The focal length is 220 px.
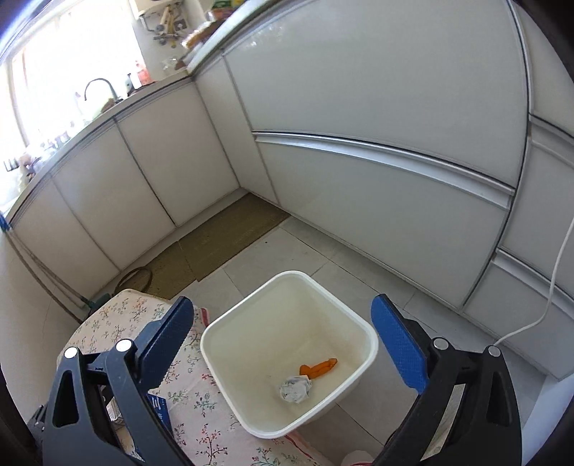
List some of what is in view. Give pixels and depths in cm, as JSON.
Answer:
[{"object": "crumpled paper ball", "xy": [296, 391], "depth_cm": 40.5}, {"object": "orange scrap", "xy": [319, 367], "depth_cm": 44.5}]

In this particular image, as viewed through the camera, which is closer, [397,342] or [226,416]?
[397,342]

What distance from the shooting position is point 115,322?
41.1 centimetres

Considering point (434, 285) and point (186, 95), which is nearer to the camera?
point (434, 285)

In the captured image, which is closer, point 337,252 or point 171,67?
point 337,252

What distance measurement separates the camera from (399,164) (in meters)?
0.327

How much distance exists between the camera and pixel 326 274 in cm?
68.6

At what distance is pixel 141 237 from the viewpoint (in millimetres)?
942

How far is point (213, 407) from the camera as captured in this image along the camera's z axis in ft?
0.769

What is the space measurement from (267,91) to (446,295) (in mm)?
662

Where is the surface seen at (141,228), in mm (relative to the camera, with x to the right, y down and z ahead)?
(-692, -44, 923)

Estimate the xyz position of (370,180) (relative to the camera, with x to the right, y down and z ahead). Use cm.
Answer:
(17.7, -11.3, 41.1)

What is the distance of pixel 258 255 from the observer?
0.844 metres

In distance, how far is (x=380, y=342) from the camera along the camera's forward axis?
0.468 m

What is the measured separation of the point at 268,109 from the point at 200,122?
539 mm

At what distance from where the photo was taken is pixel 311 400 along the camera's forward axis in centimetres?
40.5

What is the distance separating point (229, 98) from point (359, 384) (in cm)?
93.1

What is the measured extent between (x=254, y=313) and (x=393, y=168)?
35.9 centimetres
